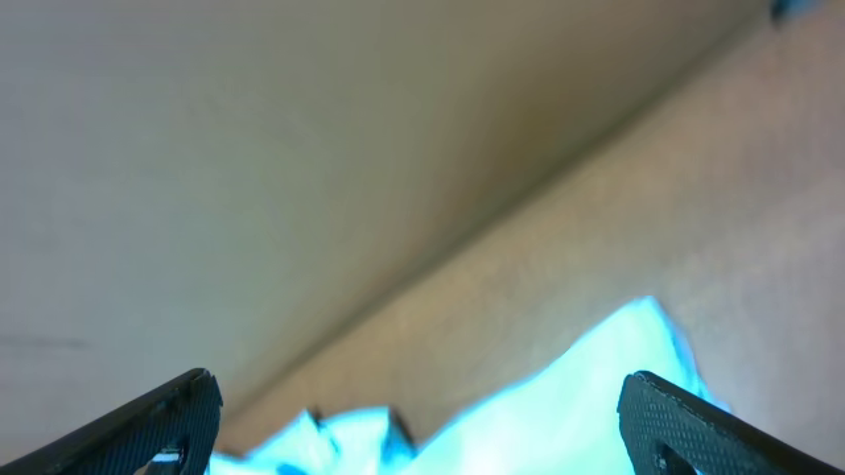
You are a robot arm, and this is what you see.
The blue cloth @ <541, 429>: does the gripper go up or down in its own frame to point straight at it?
down

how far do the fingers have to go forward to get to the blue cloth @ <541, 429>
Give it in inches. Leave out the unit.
7.2

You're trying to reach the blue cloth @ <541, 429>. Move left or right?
right

